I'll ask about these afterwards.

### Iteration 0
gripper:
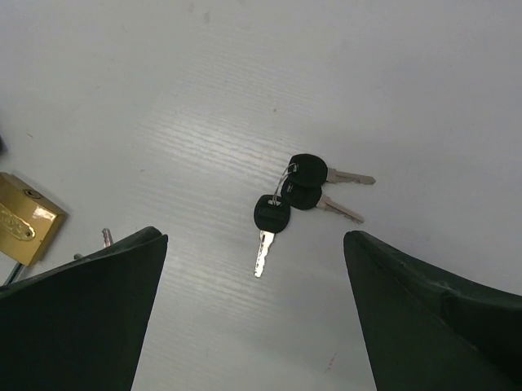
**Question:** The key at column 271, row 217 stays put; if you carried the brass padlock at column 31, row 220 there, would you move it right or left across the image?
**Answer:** right


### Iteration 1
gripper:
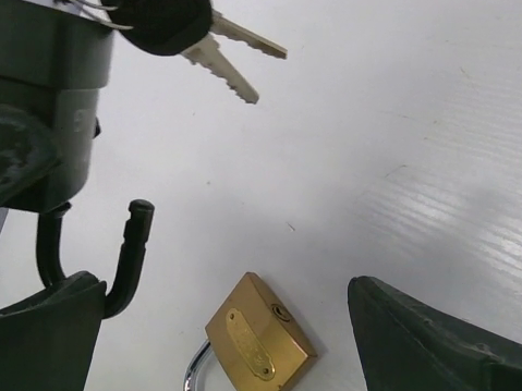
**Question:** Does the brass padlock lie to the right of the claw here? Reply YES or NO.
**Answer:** YES

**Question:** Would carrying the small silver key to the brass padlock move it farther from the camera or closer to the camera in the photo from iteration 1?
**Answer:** farther

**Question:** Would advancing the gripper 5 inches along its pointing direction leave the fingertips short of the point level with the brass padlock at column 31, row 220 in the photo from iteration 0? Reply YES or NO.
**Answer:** NO

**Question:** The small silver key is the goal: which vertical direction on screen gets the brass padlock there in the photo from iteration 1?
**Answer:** up

